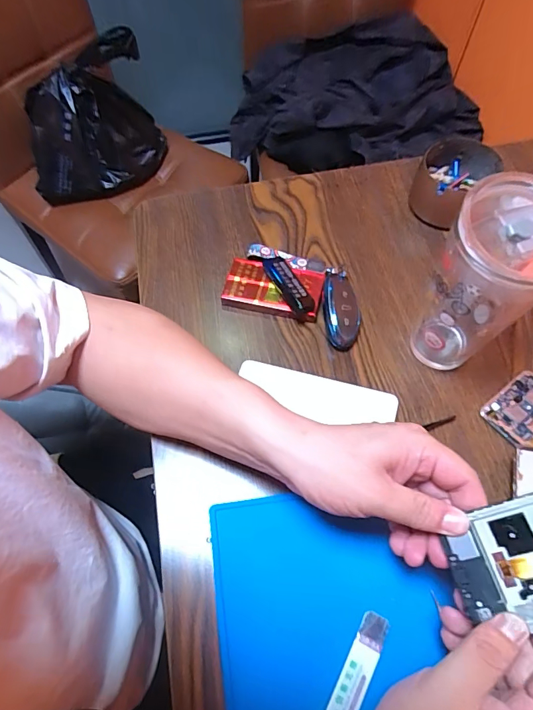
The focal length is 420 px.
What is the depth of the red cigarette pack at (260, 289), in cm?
44.3
